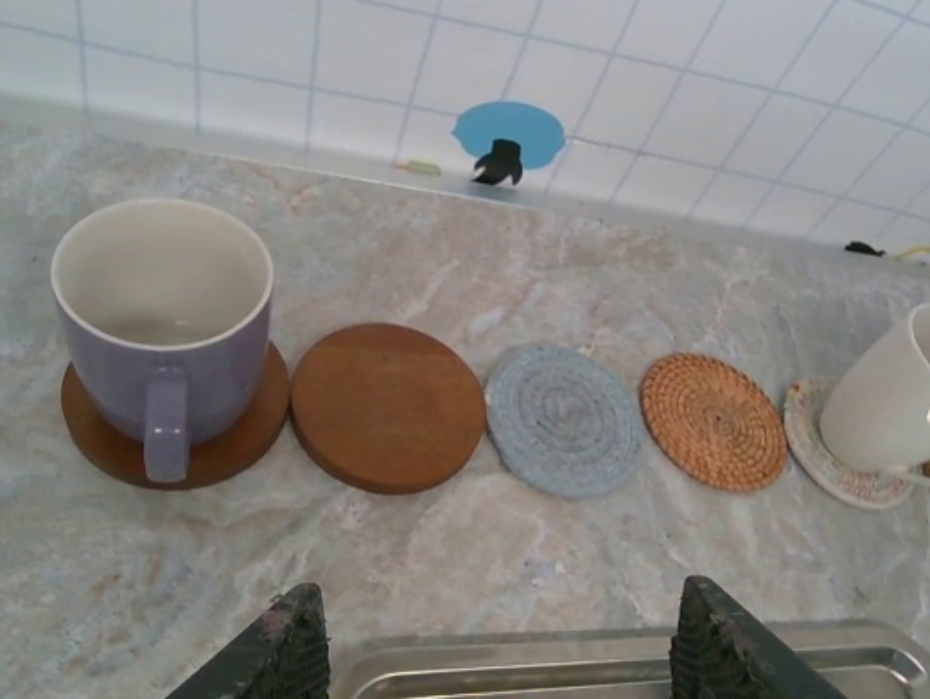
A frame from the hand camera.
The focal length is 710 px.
The breadth of the cup at (160, 283) is about 0.083 m.
Of the pale woven coaster at (562, 415) and the cup at (160, 283), the more remote from the camera is the pale woven coaster.
The actual distance between the pale woven coaster at (562, 415) and the cup at (160, 283) is close to 0.235 m.
